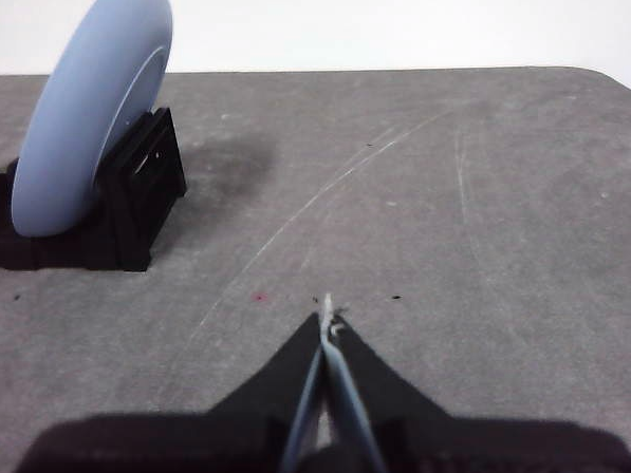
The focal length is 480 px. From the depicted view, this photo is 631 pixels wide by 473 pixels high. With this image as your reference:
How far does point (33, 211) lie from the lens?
27.7 cm

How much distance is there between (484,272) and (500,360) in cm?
7.8

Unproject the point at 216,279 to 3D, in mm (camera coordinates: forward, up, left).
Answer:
(329, -29, 68)

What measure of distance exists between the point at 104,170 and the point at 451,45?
0.584 m

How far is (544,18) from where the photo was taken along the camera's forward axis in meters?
0.680

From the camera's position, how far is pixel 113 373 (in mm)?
264

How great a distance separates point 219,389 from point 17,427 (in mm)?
98

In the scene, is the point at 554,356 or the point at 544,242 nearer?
the point at 554,356

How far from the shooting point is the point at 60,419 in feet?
0.789

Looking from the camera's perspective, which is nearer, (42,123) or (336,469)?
(336,469)

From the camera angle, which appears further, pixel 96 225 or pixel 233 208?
pixel 233 208

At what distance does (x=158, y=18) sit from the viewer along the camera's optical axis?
0.964 feet

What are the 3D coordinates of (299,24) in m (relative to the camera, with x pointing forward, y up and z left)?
(0.694, 0.309, 0.023)

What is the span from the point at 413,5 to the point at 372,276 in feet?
1.667

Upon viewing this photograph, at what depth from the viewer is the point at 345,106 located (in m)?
0.607

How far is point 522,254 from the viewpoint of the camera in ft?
1.131

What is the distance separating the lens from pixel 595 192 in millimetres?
416

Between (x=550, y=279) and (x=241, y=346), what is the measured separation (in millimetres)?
210

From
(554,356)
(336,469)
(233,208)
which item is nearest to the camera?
(336,469)

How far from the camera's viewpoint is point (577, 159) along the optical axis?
46.8cm

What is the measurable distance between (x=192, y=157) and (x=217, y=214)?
0.383 feet

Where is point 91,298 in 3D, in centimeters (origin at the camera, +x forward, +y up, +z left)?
(31.5, -4.0, 14.6)

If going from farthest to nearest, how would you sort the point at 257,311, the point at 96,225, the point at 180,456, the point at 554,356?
1. the point at 96,225
2. the point at 257,311
3. the point at 554,356
4. the point at 180,456
